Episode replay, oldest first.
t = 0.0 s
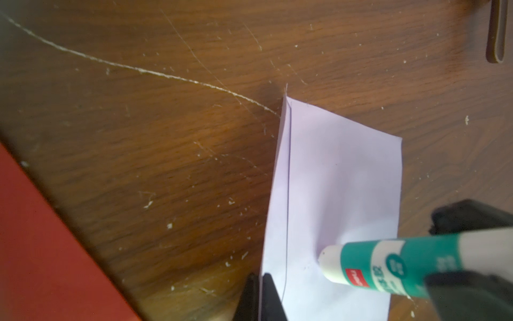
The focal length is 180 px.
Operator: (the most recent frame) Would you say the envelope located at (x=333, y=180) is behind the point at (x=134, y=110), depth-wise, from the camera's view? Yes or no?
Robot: Yes.
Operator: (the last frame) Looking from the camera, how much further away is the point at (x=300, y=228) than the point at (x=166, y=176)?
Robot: 2.2 cm.
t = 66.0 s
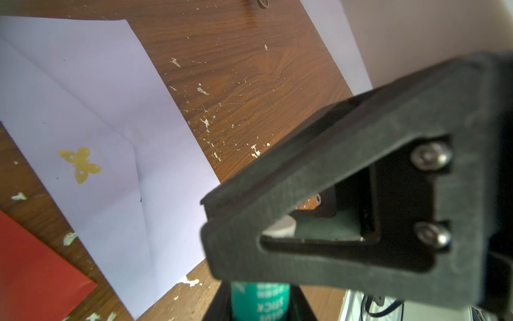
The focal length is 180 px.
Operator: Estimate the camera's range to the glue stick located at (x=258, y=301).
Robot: 6.0 cm.
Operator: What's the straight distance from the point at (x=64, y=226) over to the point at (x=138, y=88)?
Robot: 11.7 cm.
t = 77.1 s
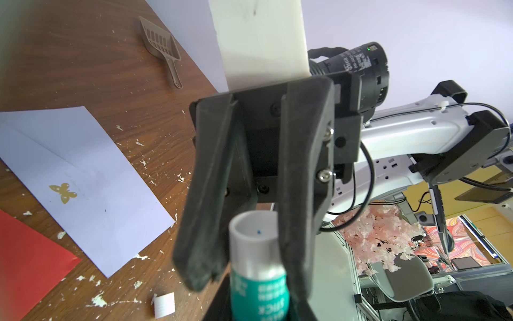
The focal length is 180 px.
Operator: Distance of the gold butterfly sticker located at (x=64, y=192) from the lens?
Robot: 22.0 cm.
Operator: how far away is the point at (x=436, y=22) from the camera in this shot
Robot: 45.2 cm.
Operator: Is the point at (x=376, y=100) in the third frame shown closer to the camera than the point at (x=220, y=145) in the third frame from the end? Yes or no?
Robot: No.
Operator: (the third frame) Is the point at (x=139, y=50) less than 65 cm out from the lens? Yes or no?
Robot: Yes.
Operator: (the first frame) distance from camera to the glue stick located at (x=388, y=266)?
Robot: 7.9 cm.
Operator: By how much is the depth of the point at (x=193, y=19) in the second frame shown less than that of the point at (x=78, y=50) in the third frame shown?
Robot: 9.0 cm.
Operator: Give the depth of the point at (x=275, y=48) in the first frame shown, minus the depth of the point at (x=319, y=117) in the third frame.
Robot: 4.5 cm.
